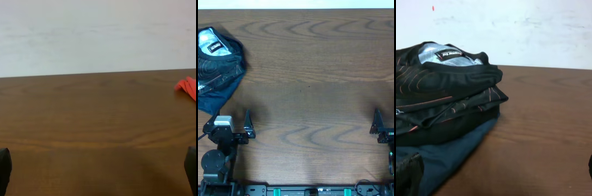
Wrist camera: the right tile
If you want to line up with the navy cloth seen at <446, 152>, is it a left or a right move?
Hmm, left.
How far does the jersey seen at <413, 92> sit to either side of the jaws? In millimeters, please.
126 mm left or so.
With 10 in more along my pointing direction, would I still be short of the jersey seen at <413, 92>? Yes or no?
no
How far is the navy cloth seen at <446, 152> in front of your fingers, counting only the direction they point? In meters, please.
0.111 m or so.
